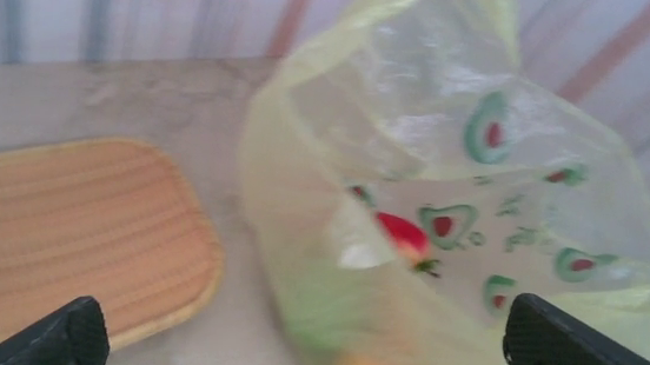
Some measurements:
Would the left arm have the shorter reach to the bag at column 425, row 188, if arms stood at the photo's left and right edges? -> No
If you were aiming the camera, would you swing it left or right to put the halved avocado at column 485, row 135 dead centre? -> Right
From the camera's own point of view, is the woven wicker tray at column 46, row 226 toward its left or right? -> Left
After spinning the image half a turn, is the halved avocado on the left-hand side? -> Yes
